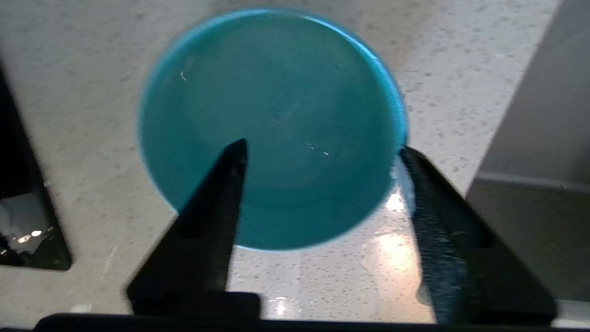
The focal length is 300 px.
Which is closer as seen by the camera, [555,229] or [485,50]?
[485,50]

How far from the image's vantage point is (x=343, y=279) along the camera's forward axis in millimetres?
242

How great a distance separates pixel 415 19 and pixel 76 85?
0.634ft

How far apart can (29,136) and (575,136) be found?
0.621 metres

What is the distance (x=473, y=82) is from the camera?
0.564 feet

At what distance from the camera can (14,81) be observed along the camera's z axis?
0.167 metres

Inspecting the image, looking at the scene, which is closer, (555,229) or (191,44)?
(191,44)

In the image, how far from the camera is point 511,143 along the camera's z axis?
1.421 ft

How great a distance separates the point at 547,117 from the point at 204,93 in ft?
1.587

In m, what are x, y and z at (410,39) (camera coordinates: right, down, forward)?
(0.063, -0.070, 0.161)

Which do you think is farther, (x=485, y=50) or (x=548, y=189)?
(x=548, y=189)

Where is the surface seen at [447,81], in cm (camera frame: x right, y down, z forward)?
(8.8, -5.0, 17.2)

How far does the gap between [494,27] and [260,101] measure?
13.3 centimetres

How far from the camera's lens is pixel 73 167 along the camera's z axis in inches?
7.52

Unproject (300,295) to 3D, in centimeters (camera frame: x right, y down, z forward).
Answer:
(0.4, 10.8, 24.8)

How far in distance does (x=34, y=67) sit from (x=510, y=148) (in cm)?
54.0

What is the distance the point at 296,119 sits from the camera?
0.166 metres

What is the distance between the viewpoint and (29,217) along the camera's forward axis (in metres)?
0.204

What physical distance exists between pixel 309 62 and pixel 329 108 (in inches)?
1.04

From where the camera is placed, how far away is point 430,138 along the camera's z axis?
18.8 cm

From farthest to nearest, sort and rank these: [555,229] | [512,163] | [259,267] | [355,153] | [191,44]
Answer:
[512,163]
[555,229]
[259,267]
[355,153]
[191,44]

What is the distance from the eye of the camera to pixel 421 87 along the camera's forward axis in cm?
17.3

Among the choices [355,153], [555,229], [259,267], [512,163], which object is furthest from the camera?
[512,163]
